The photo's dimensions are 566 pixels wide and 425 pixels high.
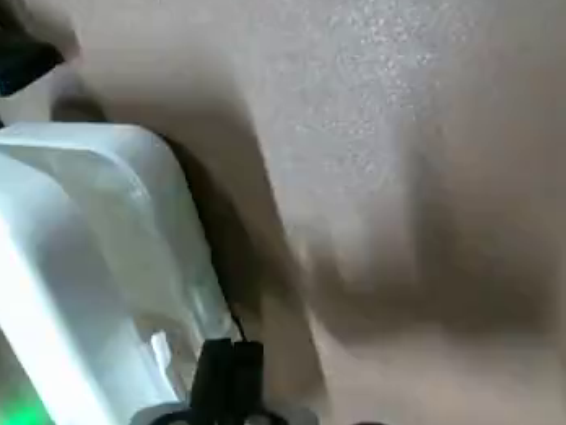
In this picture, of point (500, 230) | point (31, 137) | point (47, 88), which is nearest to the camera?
point (500, 230)

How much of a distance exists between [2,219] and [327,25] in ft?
0.275

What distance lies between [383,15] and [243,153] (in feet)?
0.178

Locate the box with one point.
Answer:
(65, 251)

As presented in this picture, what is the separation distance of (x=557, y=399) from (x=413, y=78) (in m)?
0.072

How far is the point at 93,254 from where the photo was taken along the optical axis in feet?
0.487

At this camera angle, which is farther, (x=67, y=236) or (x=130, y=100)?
(x=130, y=100)

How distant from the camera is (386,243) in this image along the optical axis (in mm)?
135

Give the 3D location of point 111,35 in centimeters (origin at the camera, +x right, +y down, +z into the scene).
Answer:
(-4.3, -4.5, 15.4)

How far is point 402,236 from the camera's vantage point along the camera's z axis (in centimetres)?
13.1

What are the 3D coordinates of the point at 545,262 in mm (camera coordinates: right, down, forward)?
(46, 9, 113)

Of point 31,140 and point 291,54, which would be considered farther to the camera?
point 31,140

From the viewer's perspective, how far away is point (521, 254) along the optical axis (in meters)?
0.115

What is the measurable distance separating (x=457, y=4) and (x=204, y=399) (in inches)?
3.35

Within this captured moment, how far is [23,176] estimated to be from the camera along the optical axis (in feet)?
0.484

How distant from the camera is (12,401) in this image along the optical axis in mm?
458

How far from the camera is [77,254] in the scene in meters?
0.146

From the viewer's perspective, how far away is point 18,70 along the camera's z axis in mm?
166
